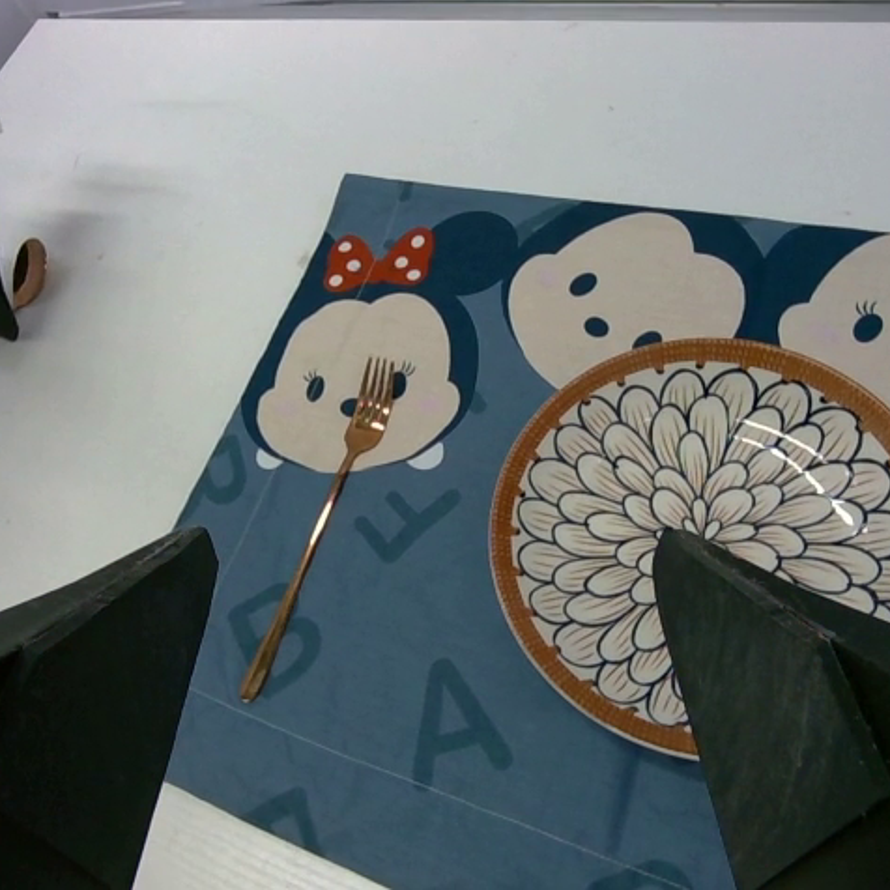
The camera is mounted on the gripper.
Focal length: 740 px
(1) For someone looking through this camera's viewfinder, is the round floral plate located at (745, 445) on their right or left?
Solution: right
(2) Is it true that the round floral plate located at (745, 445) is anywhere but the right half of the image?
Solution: no
